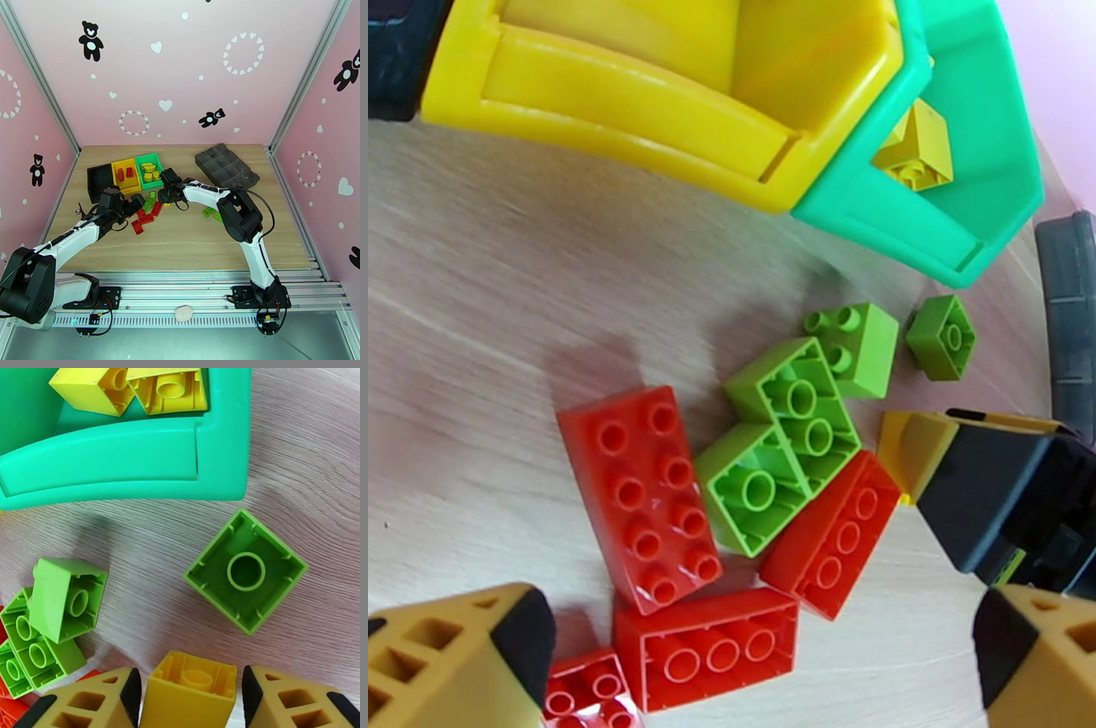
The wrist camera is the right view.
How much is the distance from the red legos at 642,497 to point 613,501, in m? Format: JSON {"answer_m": 0.008}
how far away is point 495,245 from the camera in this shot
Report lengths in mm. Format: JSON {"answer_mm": 133}
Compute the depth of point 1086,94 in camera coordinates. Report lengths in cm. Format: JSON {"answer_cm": 34.8}
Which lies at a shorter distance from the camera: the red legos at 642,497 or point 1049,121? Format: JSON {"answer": "red legos at 642,497"}
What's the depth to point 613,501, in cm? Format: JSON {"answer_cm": 13.0}
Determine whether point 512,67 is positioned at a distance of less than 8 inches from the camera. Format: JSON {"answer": true}
